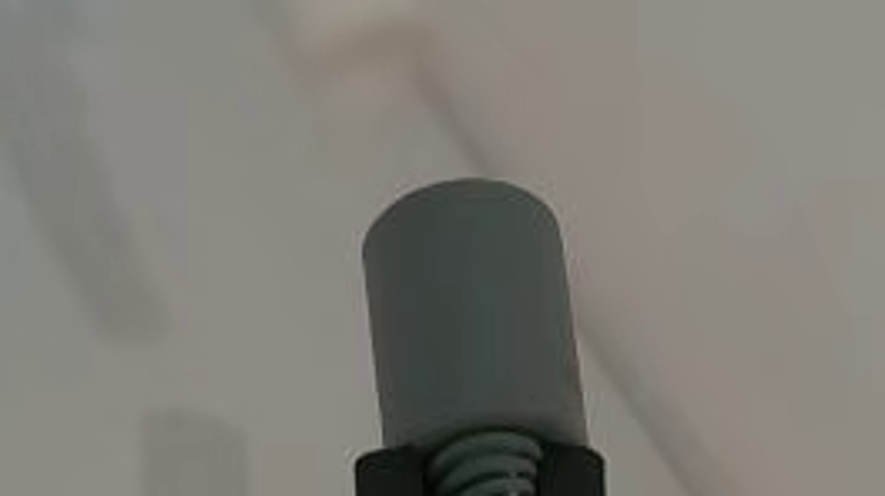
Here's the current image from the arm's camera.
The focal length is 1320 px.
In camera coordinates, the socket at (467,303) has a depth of seventeen centimetres.
